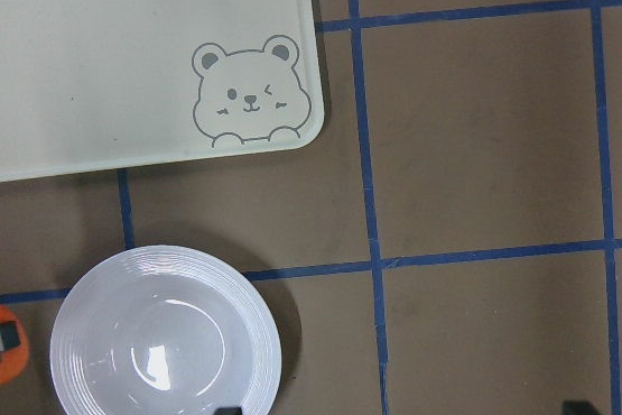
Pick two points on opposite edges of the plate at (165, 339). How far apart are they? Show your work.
Physical size ~ 22.2 cm
Opposite edges: (61, 401), (267, 307)
Size in the image = sqrt((267 - 61)**2 + (401 - 307)**2) = 226 px
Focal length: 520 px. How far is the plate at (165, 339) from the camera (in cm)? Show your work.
Distance = focal length * physical size / size in the image = 520 * 22.2 / 226 = 51.1 cm
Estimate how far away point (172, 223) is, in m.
0.525
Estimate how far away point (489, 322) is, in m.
0.537
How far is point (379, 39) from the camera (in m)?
0.511
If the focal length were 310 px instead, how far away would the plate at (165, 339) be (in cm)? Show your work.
Distance = focal length * physical size / size in the image = 310 * 22.2 / 226 = 30.5 cm
